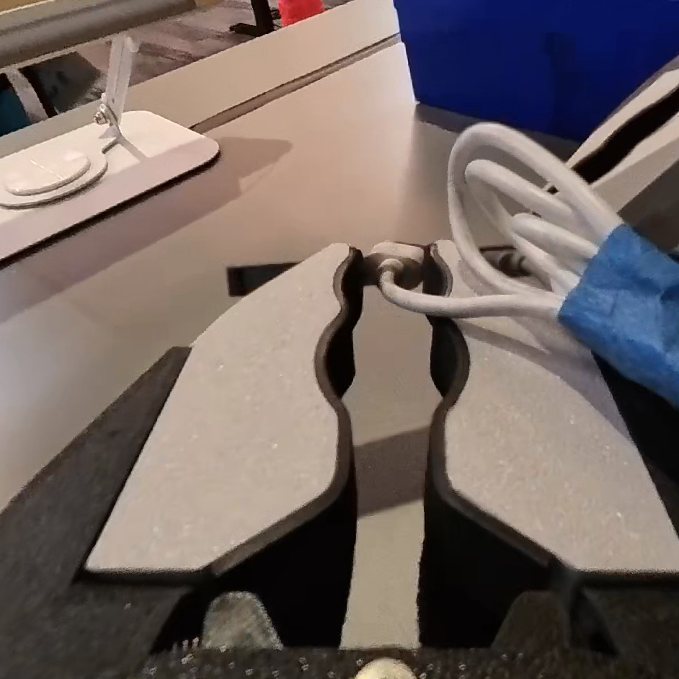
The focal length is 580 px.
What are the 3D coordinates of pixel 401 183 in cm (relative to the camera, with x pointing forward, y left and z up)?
(39.0, -4.5, 11.0)

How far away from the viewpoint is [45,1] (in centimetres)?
31.6

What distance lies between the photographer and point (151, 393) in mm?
89

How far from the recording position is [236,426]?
8.3 cm

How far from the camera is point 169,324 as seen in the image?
320mm

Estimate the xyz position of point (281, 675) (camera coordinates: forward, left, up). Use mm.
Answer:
(54, 5, -29)

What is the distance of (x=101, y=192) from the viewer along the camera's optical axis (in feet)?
1.438

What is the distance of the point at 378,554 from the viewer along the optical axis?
0.209 metres

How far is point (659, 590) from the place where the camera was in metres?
0.061

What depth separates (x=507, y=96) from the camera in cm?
40.7

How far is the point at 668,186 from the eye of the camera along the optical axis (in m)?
0.172
